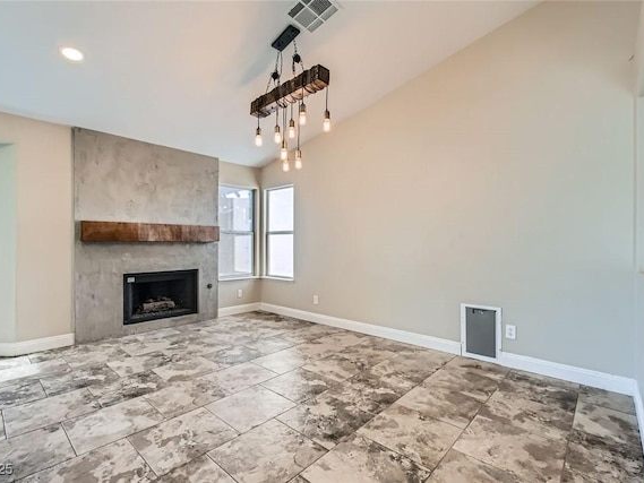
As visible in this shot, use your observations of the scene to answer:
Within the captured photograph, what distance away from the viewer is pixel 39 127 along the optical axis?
350cm

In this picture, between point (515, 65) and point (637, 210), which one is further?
point (515, 65)

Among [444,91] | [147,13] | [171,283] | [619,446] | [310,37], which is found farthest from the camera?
[171,283]

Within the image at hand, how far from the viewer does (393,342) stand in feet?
13.2

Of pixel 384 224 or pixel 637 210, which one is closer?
pixel 637 210

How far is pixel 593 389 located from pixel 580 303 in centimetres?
70

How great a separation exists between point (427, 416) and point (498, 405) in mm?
624

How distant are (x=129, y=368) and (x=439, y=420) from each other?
2.81 m

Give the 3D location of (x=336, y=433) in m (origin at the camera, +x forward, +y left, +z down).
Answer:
(2.08, -0.09, 1.23)

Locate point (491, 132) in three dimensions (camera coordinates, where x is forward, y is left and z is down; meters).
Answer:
(3.35, -1.71, -1.10)

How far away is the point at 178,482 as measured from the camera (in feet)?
5.33

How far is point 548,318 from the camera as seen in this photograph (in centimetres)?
307

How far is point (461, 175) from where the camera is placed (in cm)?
355

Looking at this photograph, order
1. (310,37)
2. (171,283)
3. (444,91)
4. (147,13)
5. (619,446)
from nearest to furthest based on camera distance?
(619,446) → (147,13) → (310,37) → (444,91) → (171,283)

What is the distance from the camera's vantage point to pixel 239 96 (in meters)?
3.66

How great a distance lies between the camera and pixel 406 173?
397cm

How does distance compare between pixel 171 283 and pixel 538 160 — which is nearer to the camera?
pixel 538 160

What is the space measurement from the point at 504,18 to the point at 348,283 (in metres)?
3.38

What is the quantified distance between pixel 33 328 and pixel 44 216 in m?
1.25

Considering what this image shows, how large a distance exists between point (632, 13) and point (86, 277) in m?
5.91

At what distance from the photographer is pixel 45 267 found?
3.55 meters

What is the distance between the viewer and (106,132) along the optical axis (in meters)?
3.95

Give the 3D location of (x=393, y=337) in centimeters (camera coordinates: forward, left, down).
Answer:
(409, -88, 120)
